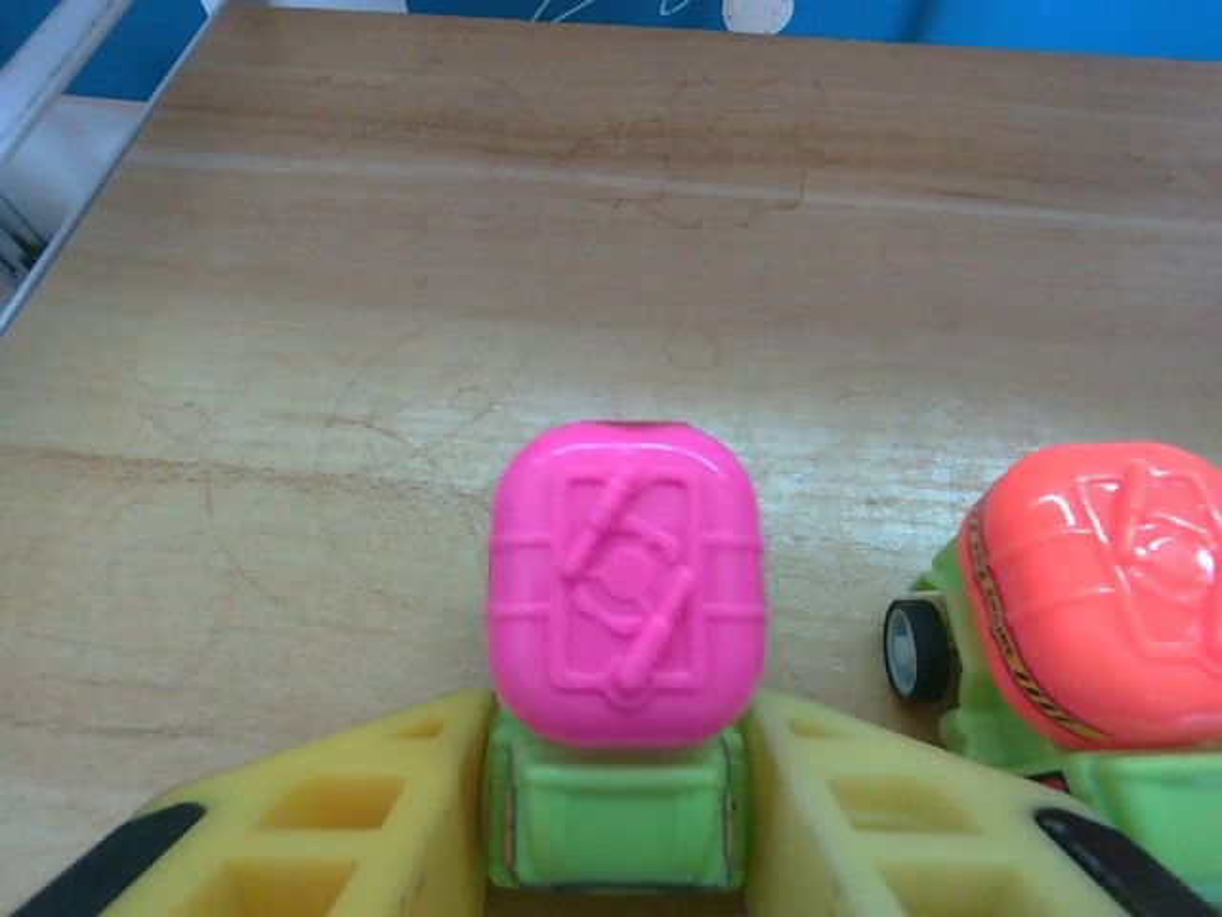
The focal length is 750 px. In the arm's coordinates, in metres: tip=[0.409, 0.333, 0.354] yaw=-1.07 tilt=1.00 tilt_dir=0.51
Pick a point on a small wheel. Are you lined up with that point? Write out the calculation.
Small wheel: pixel (913, 629)
Spot straight below the gripper: (618, 727)
Gap right in the picture ≈ 0.038 m
Gap up in the picture ≈ 0.010 m
Picture right, in the arm's axes = (cos(yaw), sin(yaw)) = (cos(-1.07), sin(-1.07)) = (0.480, -0.877)
Picture up, in the arm's axes = (-sin(yaw), cos(yaw)) = (0.877, 0.480)
Move = gap right · picture right + gap up · picture up = 0.038 · (0.480, -0.877) + 0.010 · (0.877, 0.480) = (0.027, -0.029) m
Goal = tip + move = (0.409, 0.333) + (0.027, -0.029) = (0.436, 0.304) m
Distance to move = √(0.027² + (-0.029)²) = 0.040 m
Lined up (within 0.02 m)? 0.040 ≥ 0.02, so no
